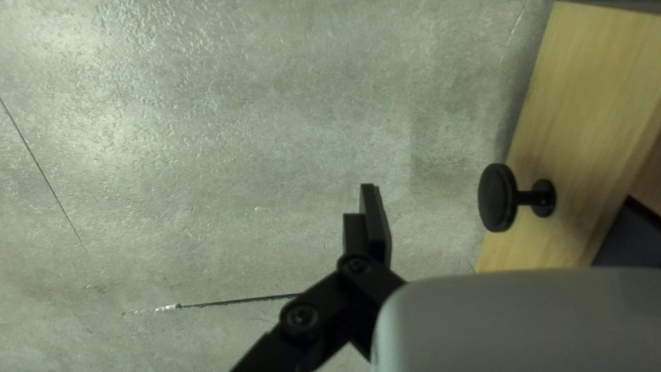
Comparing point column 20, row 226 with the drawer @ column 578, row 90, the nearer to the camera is the drawer @ column 578, row 90.
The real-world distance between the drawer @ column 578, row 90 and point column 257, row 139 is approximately 0.143 meters.
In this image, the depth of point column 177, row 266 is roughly 0.231 meters.
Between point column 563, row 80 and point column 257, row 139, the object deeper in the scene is point column 257, row 139.
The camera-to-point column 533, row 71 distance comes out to 0.170 meters.
